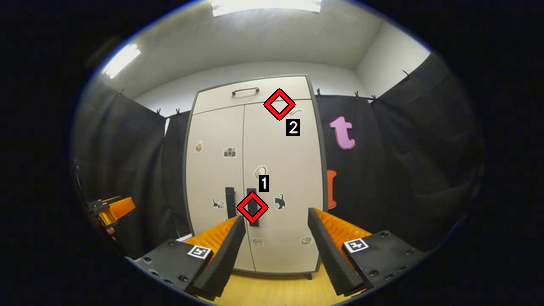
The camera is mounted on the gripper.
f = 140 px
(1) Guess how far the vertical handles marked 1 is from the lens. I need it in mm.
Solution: 400 mm
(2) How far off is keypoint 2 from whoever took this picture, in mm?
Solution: 491 mm
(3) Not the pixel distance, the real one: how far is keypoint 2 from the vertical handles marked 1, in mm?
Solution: 430 mm
